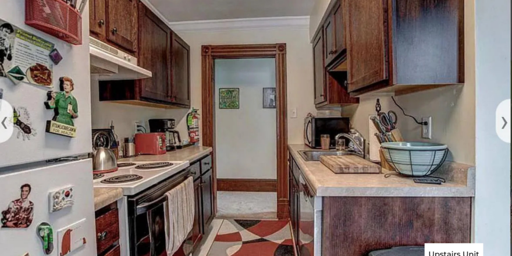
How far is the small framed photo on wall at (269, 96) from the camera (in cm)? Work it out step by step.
Edge pixels: (269, 87), (269, 108)
True size: about 34.0 cm
Apparent size = 108 - 87 = 21 px
Focal length: about 300 px
Distance = focal length * true size / apparent size = 300 * 34.0 / 21 = 485.7 cm
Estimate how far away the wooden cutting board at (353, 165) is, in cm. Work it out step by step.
Edge pixels: (322, 164), (377, 164)
True size: about 29.4 cm
Apparent size = 377 - 322 = 55 px
Distance = focal length * true size / apparent size = 300 * 29.4 / 55 = 160.4 cm
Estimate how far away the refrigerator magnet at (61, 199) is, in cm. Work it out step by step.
Edge pixels: (72, 186), (49, 212)
True size: about 10.1 cm
Apparent size = sqrt((72 - 49)^2 + (212 - 186)^2) = 35 px
Distance = focal length * true size / apparent size = 300 * 10.1 / 35 = 86.6 cm
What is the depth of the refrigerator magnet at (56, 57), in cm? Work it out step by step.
Edge pixels: (51, 50), (59, 62)
True size: about 4.1 cm
Apparent size = sqrt((59 - 51)^2 + (62 - 50)^2) = 14 px
Distance = focal length * true size / apparent size = 300 * 4.1 / 14 = 87.9 cm
